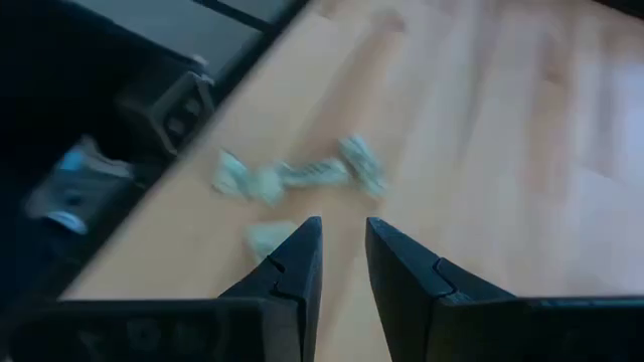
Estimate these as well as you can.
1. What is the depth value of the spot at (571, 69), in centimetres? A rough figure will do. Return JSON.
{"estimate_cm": 33}
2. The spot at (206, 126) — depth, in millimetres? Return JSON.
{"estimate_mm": 240}
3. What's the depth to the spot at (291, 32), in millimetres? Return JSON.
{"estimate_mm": 301}
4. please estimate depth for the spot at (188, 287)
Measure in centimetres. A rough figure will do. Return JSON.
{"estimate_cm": 19}
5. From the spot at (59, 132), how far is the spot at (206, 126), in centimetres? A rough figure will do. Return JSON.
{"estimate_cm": 10}
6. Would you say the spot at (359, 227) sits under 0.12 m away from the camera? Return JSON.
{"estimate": false}
